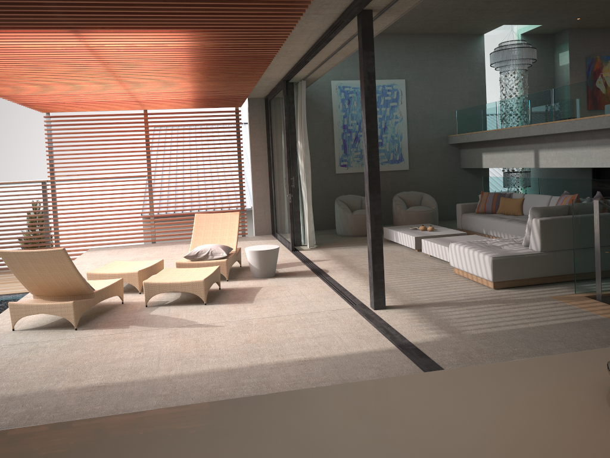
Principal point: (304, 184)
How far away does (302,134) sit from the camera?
926 centimetres

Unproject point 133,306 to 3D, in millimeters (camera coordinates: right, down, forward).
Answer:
(-1939, 1369, 5938)

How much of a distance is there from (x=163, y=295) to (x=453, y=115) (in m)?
8.34

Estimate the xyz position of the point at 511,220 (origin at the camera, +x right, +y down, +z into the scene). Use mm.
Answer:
(3327, 583, 8485)

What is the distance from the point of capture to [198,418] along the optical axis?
1234 mm

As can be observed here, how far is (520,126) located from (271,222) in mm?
5358

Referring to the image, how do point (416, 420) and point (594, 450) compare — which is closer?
point (594, 450)

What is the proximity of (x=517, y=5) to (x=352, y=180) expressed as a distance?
482 centimetres

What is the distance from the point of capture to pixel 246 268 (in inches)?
309

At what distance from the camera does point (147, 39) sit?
515 centimetres

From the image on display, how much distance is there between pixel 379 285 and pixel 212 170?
1163 centimetres

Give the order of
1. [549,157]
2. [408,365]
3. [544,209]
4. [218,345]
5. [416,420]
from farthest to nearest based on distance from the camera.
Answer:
[549,157] → [544,209] → [218,345] → [408,365] → [416,420]

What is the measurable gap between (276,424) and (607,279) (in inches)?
214

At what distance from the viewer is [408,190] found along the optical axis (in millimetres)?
12066

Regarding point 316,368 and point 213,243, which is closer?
point 316,368

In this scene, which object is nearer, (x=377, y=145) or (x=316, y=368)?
(x=316, y=368)

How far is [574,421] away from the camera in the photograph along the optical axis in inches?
44.7

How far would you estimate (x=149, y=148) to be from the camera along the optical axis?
433 inches

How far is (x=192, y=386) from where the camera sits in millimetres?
3667

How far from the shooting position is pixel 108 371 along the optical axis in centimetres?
402

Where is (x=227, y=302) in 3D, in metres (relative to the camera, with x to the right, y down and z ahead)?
(-0.87, 1.32, 5.89)

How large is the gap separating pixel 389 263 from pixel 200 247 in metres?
2.67

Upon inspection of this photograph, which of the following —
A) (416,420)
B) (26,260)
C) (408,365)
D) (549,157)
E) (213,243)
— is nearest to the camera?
(416,420)
